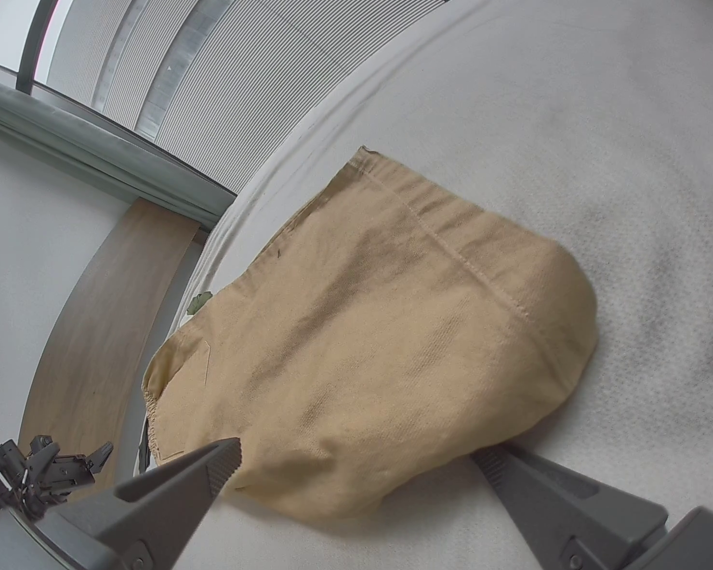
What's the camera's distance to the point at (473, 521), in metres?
0.052m
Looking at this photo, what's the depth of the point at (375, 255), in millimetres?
121mm
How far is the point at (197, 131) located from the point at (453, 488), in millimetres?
1441mm
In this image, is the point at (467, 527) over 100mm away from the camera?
no
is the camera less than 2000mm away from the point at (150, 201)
yes
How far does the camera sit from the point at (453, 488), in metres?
0.063m
